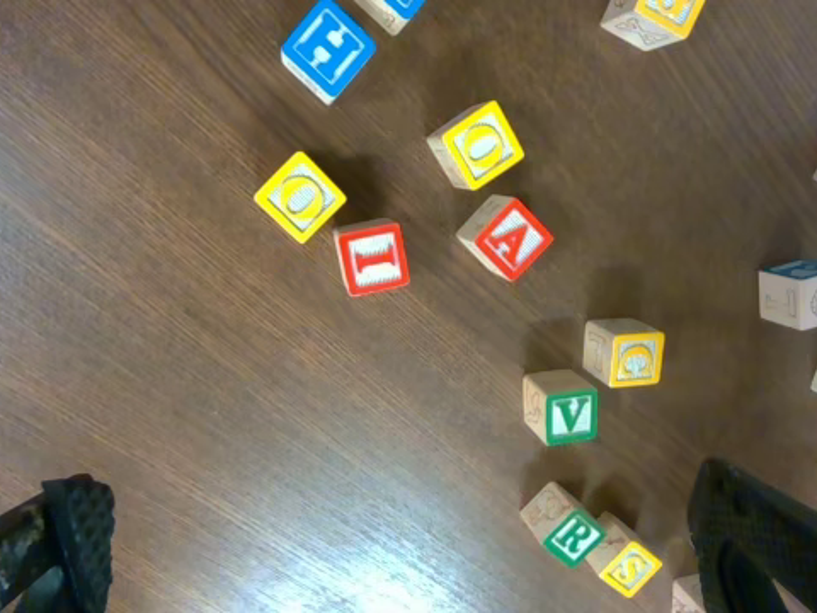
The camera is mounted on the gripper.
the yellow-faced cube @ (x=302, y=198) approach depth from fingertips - 17.5 cm
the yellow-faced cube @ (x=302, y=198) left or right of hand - left
